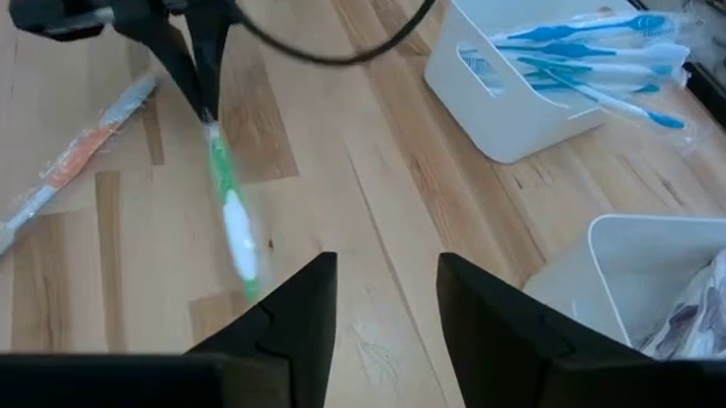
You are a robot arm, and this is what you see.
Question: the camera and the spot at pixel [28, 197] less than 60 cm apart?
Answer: Yep.

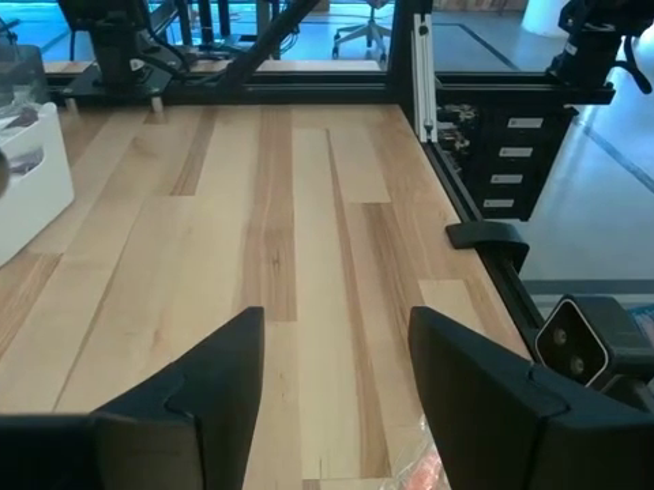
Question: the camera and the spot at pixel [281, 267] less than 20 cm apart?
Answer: Nope.

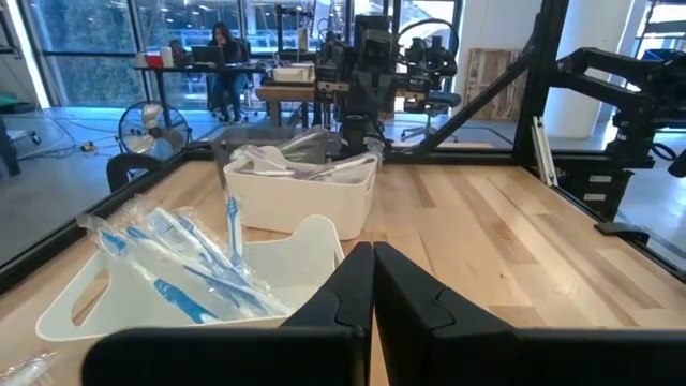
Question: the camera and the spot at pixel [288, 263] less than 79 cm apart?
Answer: Yep.

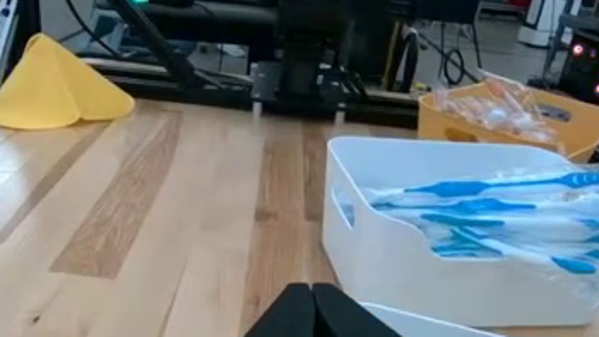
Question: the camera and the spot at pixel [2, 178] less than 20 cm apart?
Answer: Nope.

